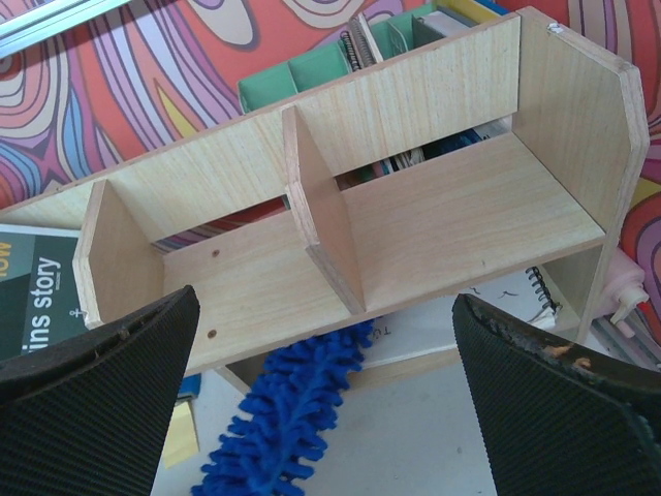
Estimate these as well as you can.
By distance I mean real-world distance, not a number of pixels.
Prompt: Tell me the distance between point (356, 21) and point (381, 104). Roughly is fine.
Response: 23cm

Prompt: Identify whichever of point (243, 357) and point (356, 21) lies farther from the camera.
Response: point (356, 21)

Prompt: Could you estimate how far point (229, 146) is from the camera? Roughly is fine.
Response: 34cm

